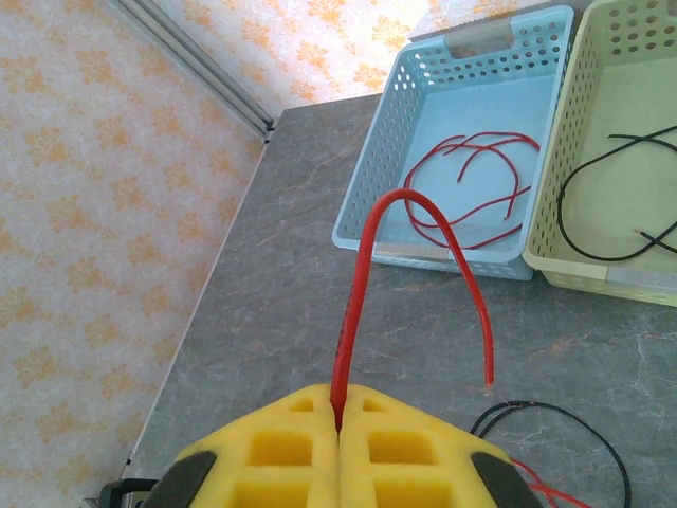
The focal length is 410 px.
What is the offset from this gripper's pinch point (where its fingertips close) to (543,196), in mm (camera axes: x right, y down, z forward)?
(175, -83, 267)

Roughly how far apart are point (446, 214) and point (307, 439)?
452mm

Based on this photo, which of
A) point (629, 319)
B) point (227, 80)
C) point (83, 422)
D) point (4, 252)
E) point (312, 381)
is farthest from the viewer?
point (227, 80)

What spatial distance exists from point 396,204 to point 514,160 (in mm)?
151

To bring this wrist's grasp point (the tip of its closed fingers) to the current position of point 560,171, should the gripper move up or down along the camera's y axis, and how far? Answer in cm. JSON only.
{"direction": "up", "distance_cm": 11.0}

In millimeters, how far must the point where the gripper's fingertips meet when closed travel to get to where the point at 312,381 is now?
432

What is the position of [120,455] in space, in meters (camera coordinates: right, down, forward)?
(-0.373, 0.343, 0.686)

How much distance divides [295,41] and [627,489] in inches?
25.74

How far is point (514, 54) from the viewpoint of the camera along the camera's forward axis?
0.49 meters

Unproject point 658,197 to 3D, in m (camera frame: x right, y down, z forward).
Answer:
(0.290, -0.049, 0.376)

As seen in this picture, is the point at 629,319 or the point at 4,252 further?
the point at 4,252

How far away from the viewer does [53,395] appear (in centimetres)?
60.2

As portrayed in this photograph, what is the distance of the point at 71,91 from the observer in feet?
1.92

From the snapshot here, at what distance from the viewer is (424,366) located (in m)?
0.44

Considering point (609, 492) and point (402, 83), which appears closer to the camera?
point (609, 492)

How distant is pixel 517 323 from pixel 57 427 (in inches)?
25.94

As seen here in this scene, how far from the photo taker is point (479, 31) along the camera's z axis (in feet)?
1.59

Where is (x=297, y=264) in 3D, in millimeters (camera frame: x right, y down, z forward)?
(-65, 20, 603)

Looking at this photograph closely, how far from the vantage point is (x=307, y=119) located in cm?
74.1

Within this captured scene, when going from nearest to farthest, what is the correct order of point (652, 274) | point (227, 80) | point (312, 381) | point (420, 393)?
1. point (652, 274)
2. point (420, 393)
3. point (312, 381)
4. point (227, 80)

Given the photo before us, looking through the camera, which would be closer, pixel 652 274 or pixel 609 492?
pixel 652 274

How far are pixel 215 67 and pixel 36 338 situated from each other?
51.8 centimetres

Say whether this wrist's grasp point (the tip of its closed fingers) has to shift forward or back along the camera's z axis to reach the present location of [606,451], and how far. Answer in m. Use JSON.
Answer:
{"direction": "forward", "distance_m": 0.233}

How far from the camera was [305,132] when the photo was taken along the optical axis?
0.73 meters

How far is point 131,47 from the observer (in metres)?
0.65

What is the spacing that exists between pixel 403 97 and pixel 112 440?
703 mm

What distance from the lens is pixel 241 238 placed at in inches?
27.58
